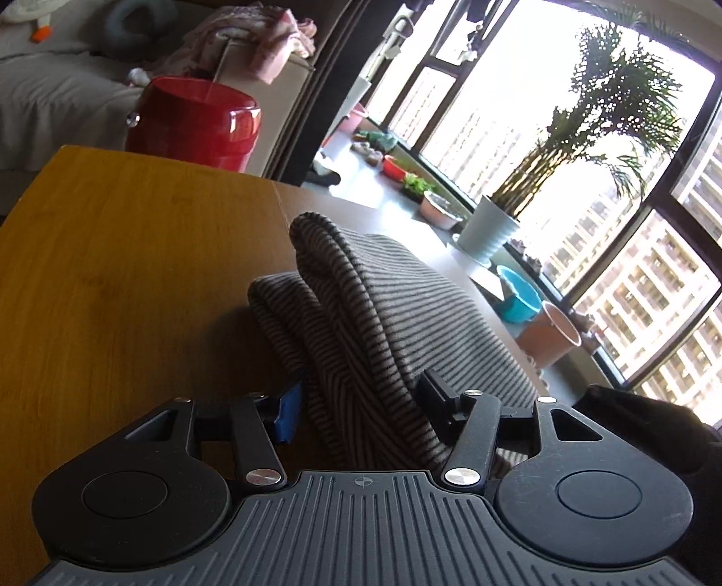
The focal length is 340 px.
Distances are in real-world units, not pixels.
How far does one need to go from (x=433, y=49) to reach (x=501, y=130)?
137.5cm

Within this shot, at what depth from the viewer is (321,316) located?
16.9cm

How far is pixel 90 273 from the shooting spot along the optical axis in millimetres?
168

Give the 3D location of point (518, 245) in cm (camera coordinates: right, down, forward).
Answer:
(106.5, -35.7, 210.7)

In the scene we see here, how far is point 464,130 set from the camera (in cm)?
256.6

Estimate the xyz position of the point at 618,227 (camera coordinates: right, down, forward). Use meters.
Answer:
(1.518, -0.415, 1.543)

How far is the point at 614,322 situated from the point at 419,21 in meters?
3.669

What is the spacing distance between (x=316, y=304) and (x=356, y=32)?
1393 mm

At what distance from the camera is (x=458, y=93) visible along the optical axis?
8.384ft

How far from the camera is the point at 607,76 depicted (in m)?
1.278

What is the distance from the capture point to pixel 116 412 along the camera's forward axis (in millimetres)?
126

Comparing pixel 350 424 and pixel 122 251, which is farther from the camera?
pixel 122 251

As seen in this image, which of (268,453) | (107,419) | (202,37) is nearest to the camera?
(268,453)

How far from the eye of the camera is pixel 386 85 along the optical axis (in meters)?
3.380

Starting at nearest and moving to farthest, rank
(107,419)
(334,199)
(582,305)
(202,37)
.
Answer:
1. (107,419)
2. (334,199)
3. (202,37)
4. (582,305)

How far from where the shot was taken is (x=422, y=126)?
2.952 meters

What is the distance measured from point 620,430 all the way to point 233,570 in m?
0.176

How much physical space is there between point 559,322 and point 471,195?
1389mm

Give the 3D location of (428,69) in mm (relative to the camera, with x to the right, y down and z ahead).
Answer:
(680, -2341, 2839)

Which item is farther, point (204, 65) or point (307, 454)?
point (204, 65)

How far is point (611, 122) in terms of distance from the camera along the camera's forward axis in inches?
53.01

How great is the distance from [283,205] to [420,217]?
2.073 metres

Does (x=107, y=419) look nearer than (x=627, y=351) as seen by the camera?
Yes
